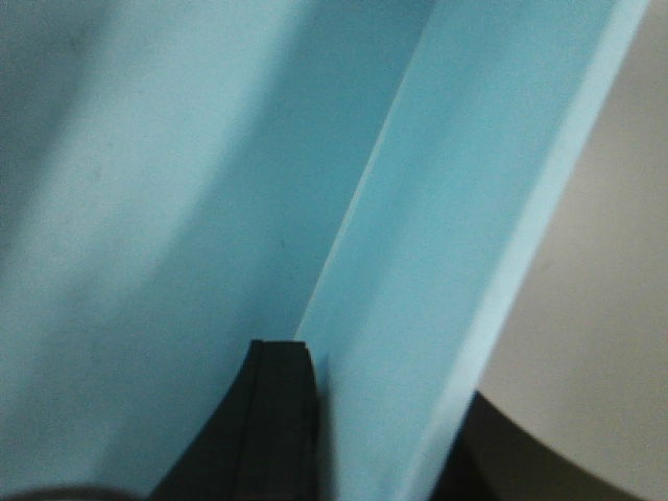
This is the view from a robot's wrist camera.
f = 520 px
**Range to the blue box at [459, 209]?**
That's 8.7 cm.

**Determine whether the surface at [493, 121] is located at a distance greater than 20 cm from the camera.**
No.

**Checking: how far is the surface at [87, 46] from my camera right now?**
Depth: 16.5 cm.

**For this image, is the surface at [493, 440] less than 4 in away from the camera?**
Yes.

